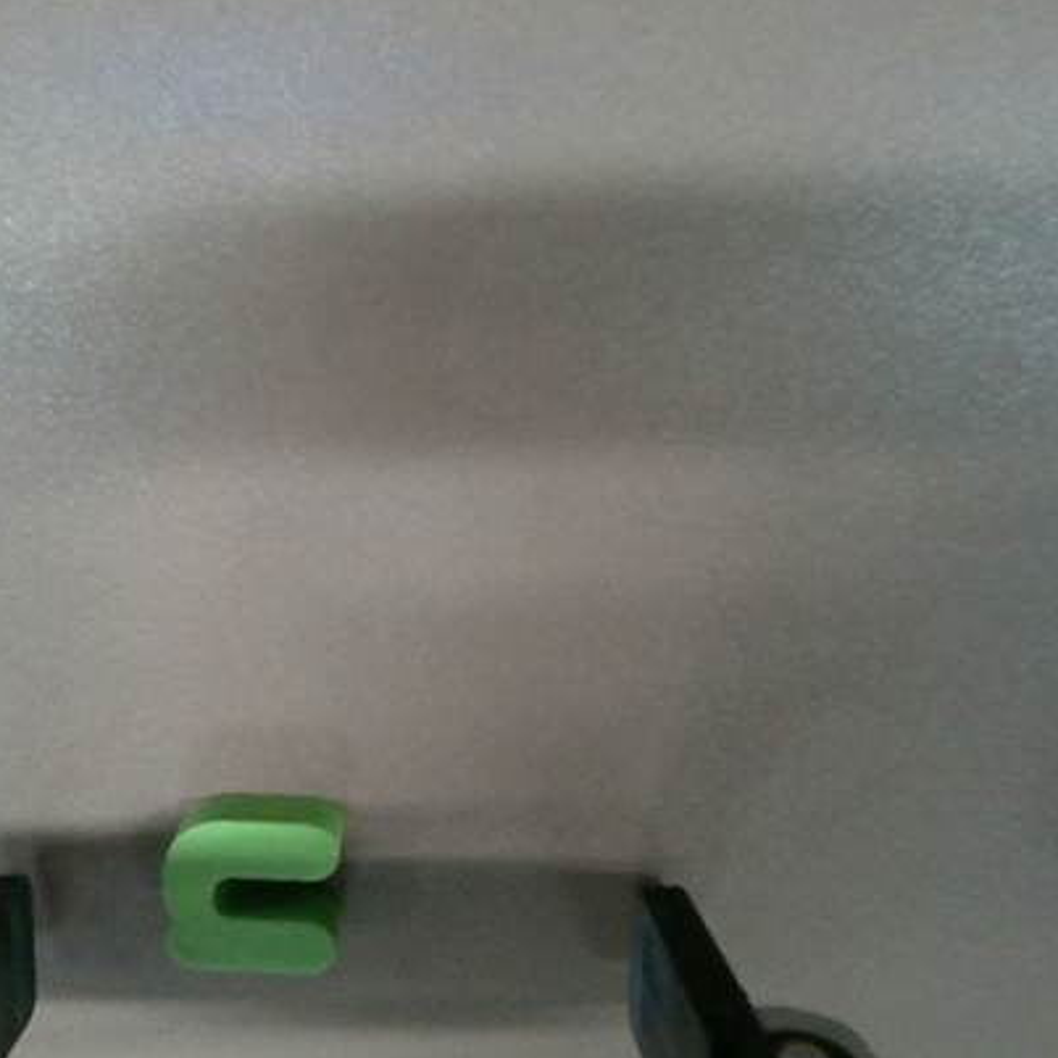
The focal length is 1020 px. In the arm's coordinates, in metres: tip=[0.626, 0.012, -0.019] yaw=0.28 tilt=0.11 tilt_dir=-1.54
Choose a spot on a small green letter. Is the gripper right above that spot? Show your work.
Small green letter: at (251, 859)
Where the gripper would land: (333, 933)
Offset right in the image ≈ -0.008 m
Offset up in the image ≈ 0.025 m
Image right, in the arm's axes = (cos(yaw), sin(yaw)) = (cos(0.28), sin(0.28)) = (0.961, 0.276)
Image up, in the arm's axes = (-sin(yaw), cos(yaw)) = (-0.276, 0.961)
Move = offset right × image right + offset up × image up = -0.008 × (0.961, 0.276) + 0.025 × (-0.276, 0.961) = (-0.015, 0.022) m
New position = tip + move = (0.626, 0.012) + (-0.015, 0.022) = (0.611, 0.034) m
Length of the move = √((-0.015)² + 0.022²) = 0.027 m
Lined up (within 0.02 m)? 0.027 ≥ 0.02, so no
